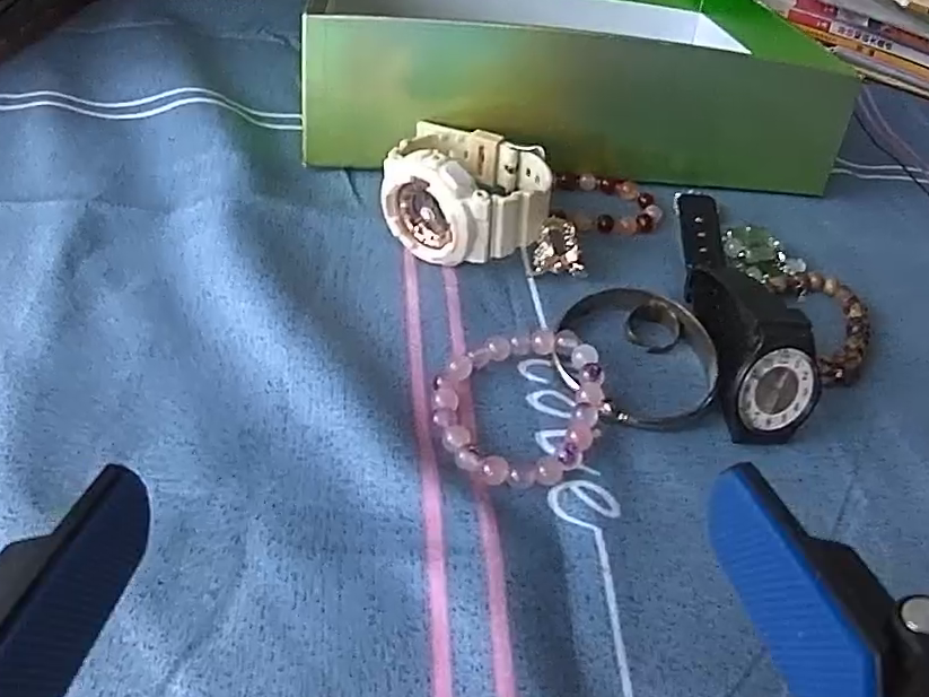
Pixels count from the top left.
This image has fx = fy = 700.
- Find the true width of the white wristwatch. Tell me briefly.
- roughly 60 mm
